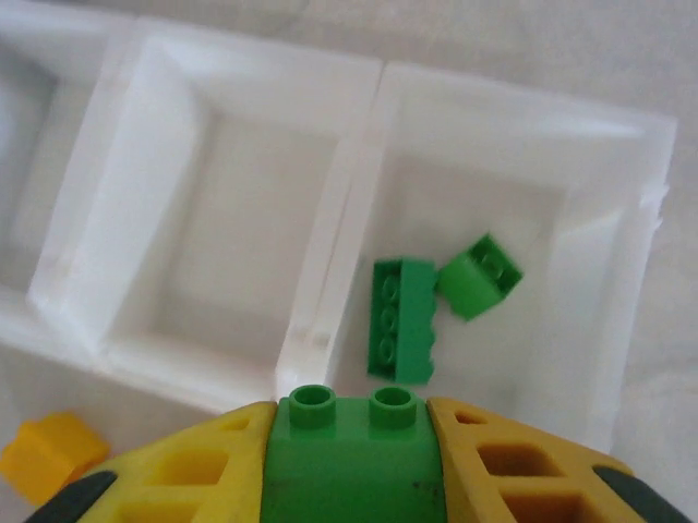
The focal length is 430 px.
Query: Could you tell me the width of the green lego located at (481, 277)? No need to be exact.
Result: 4 cm
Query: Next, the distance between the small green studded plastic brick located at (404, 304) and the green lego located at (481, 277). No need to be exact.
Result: 4 cm
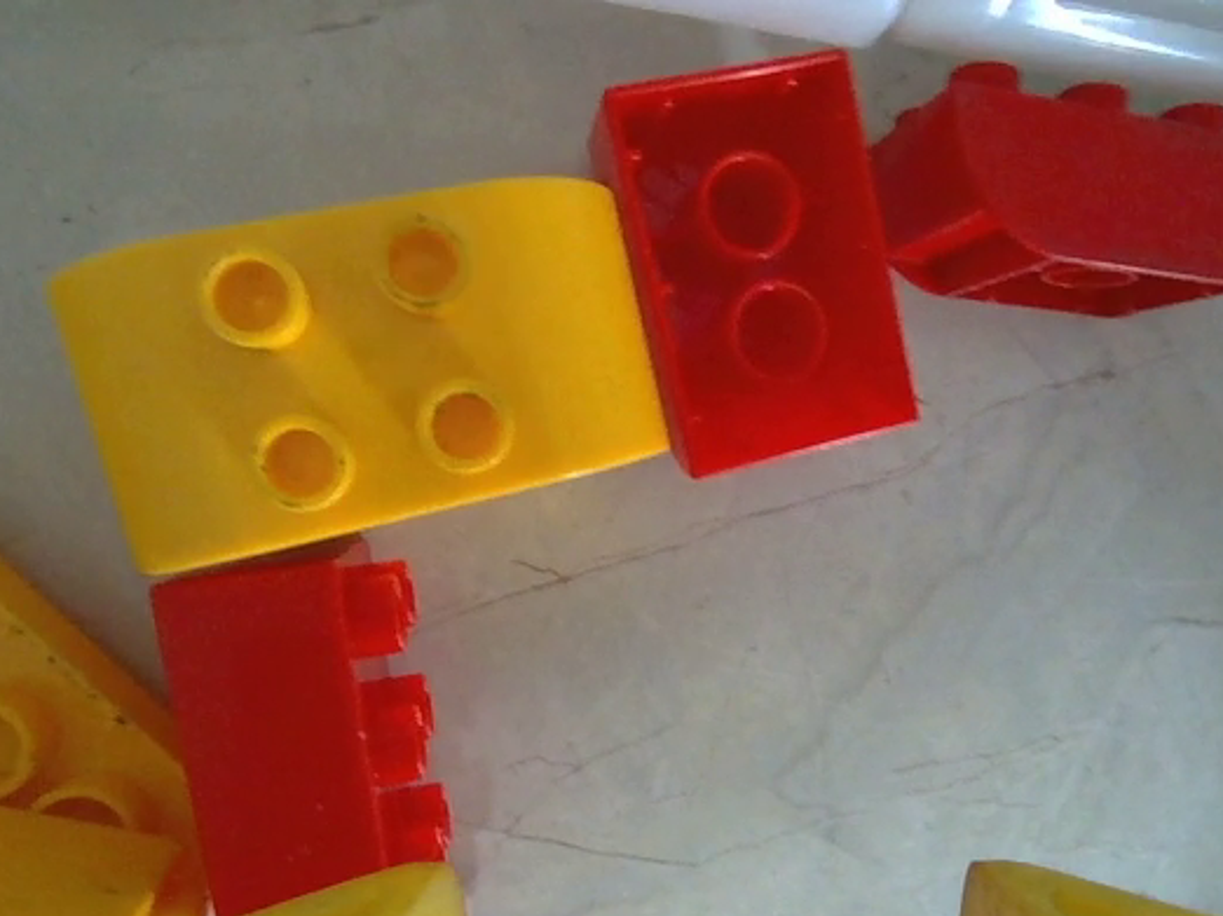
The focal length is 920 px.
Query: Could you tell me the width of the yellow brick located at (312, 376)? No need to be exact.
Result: 3 cm
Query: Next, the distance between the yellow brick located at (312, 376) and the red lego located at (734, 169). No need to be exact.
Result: 6 cm
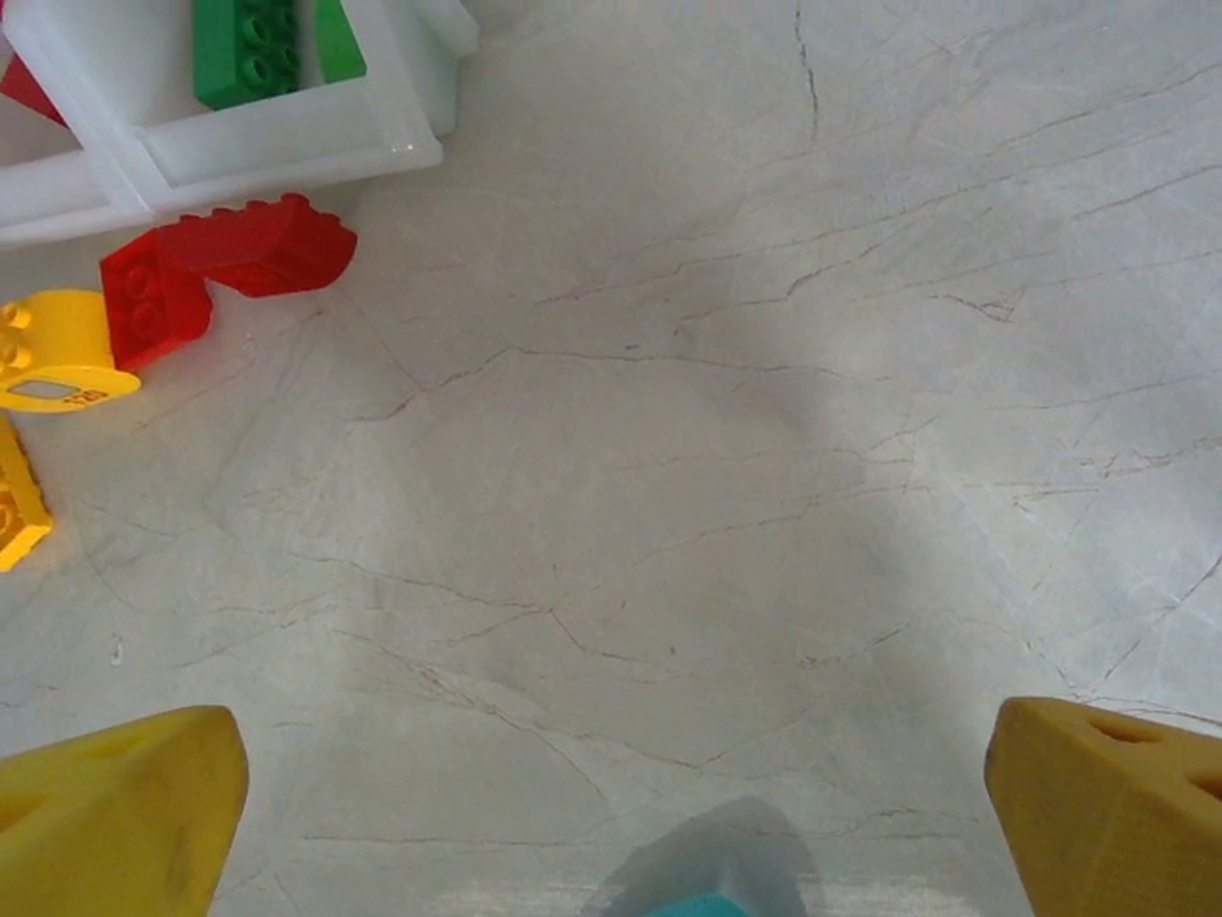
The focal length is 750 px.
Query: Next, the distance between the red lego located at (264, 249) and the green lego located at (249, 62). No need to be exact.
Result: 7 cm
